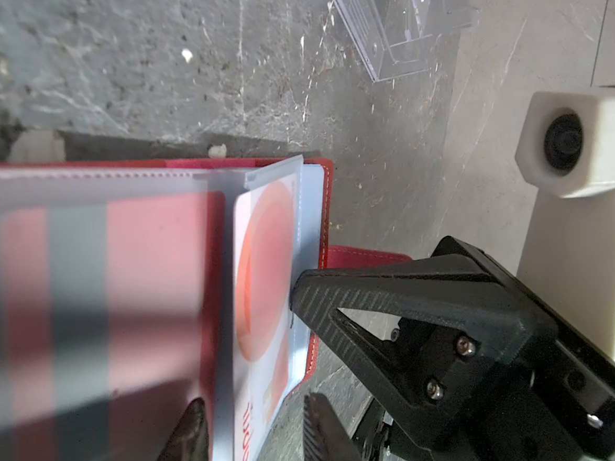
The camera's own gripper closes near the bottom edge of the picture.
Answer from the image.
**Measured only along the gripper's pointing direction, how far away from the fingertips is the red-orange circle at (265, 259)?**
3.6 centimetres.

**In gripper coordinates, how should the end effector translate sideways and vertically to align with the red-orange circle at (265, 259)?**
Right by 0.3 centimetres / up by 2.7 centimetres.

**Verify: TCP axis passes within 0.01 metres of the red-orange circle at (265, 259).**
No.

